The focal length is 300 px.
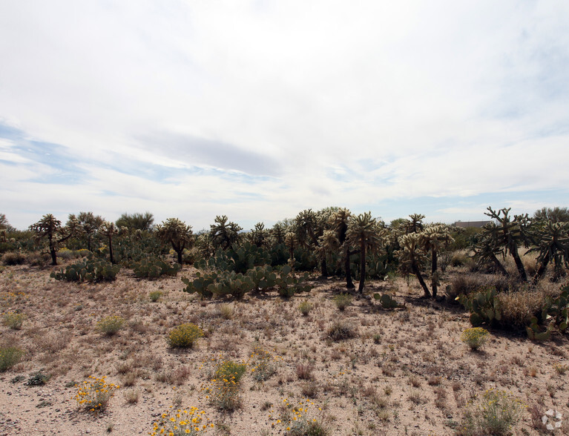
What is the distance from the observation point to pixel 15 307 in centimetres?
1162

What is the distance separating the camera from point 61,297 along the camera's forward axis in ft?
43.5

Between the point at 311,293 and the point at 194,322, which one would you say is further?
the point at 311,293

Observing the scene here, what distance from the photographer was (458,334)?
9.02 metres

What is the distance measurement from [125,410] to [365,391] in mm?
4393

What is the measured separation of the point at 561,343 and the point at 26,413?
480 inches

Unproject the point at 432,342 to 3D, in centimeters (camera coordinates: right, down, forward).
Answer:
(417, 351, 832)

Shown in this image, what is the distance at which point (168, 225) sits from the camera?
2327 centimetres

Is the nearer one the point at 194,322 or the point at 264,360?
the point at 264,360

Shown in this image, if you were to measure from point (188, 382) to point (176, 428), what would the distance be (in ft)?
5.61

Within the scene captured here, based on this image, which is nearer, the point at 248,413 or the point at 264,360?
the point at 248,413

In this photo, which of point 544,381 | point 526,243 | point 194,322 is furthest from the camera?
point 526,243

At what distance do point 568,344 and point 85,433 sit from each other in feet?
36.6

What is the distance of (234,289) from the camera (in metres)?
13.7

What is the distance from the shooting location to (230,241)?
2311 cm

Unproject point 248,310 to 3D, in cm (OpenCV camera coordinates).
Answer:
(-143, 364, 1168)

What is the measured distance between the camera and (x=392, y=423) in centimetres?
491

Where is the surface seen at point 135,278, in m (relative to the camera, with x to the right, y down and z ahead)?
(-9.36, 3.79, 18.59)

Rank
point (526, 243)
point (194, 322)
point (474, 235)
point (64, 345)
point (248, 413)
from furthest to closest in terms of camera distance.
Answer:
point (474, 235), point (526, 243), point (194, 322), point (64, 345), point (248, 413)

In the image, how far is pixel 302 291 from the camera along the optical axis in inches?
577

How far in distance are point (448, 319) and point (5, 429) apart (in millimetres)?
11625

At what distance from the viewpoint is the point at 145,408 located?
5227 mm

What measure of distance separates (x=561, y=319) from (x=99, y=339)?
13.6 m
